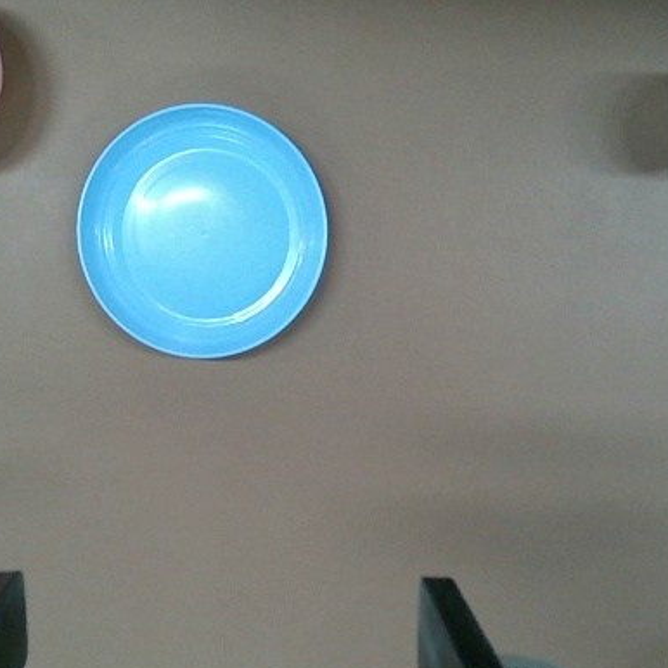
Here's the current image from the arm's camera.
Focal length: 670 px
Teleop question: on the wrist feed, do I drive up or down to aim at the blue plate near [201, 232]?
Up
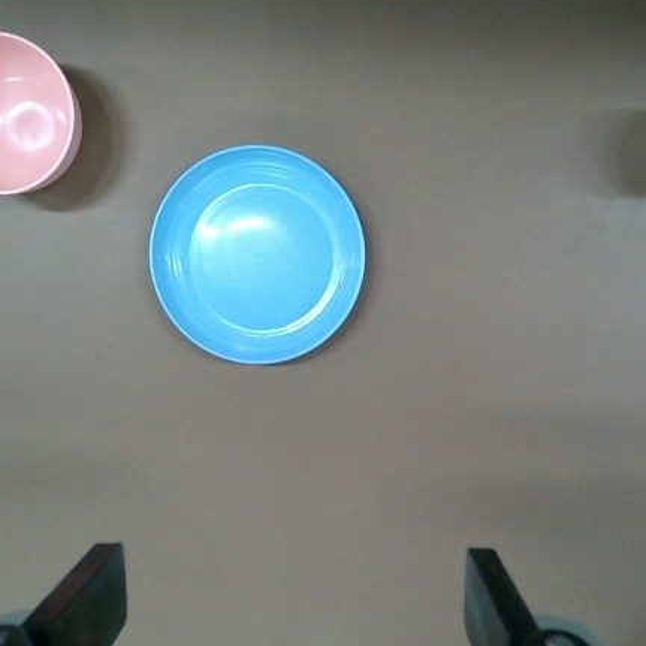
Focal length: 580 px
Teleop question: on the wrist feed, do I drive up or down to aim at the blue plate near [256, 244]?
Up
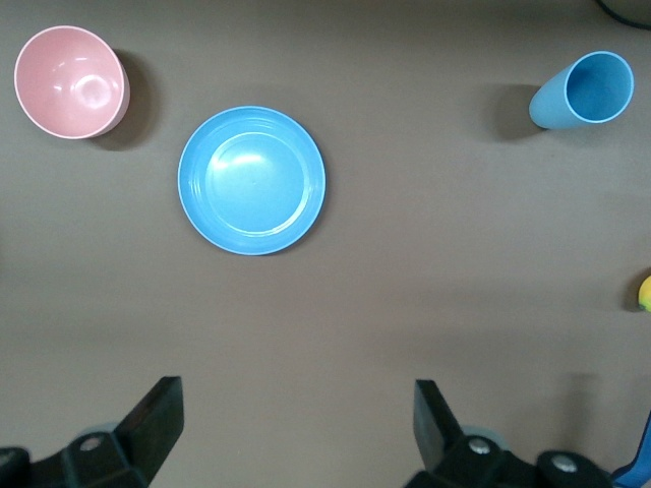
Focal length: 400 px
Teleop question: on the wrist feed, do I drive up or down to aim at the blue plate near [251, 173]?
Up
